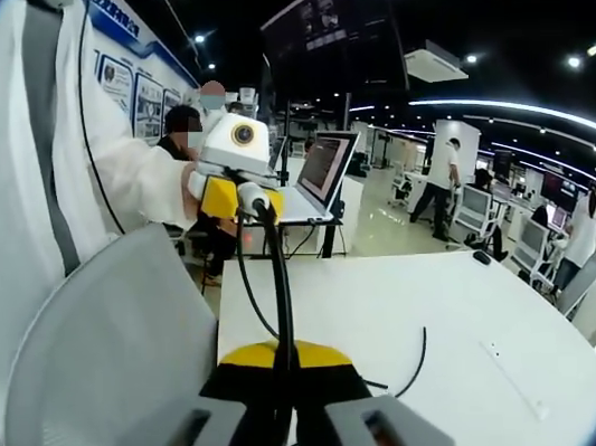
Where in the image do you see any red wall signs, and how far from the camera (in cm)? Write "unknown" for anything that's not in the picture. unknown
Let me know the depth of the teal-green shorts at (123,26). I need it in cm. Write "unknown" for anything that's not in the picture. unknown
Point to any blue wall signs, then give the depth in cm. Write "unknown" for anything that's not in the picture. (116,79), 133.5 cm
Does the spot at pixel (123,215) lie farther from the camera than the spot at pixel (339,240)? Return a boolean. false
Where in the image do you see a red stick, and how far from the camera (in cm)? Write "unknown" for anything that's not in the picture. unknown
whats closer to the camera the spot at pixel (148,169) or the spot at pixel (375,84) the spot at pixel (148,169)
